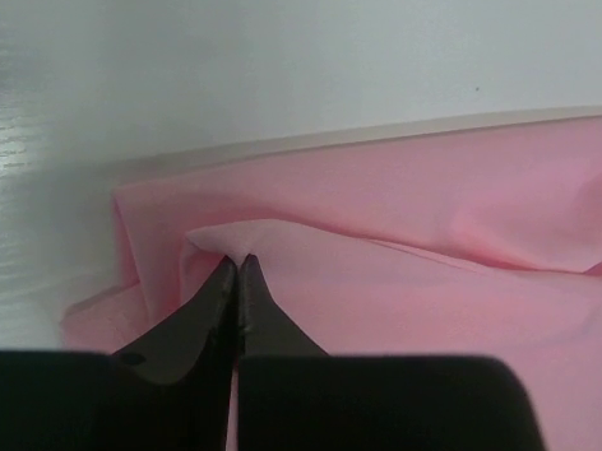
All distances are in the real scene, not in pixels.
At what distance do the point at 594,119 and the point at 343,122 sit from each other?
0.124 meters

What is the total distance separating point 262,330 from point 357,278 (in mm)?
102

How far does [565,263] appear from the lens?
8.81 inches

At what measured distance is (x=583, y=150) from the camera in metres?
0.222

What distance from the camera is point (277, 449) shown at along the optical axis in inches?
1.21

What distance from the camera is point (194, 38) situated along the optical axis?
5.91 inches

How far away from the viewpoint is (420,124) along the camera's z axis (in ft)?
0.630

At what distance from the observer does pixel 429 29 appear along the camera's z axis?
0.185 m

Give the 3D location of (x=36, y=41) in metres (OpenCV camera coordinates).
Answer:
(-0.074, -0.052, 0.132)

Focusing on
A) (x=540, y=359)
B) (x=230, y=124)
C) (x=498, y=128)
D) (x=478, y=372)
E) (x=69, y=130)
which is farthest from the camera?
(x=540, y=359)

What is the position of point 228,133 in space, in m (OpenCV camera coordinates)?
(-0.024, -0.030, 0.161)

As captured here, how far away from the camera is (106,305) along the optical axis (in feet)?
0.514

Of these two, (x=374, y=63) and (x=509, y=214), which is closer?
(x=374, y=63)

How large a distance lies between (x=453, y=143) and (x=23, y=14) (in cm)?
15.3

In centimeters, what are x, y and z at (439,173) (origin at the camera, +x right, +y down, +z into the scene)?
(5.2, -2.0, 19.5)

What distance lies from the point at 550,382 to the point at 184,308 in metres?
0.218

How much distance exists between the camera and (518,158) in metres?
0.209

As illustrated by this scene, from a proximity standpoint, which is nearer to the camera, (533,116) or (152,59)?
(152,59)

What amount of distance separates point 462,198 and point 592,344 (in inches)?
4.64

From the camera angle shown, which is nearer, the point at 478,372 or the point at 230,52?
the point at 478,372

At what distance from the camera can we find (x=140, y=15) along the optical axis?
142 mm

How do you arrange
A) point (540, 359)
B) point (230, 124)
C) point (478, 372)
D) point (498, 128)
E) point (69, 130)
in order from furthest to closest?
point (540, 359) → point (498, 128) → point (230, 124) → point (69, 130) → point (478, 372)
